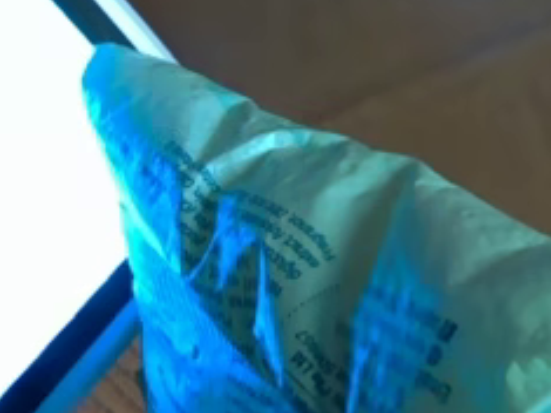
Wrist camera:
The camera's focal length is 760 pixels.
Relative to the camera, the point at 315,210 sits at a depth of 9.5 centimeters.
Of the point at 331,17 and the point at 402,346, the camera is farther from the point at 331,17.
Measured point to point, the point at 15,160 and the point at 308,153 are 7.0 centimeters apart.
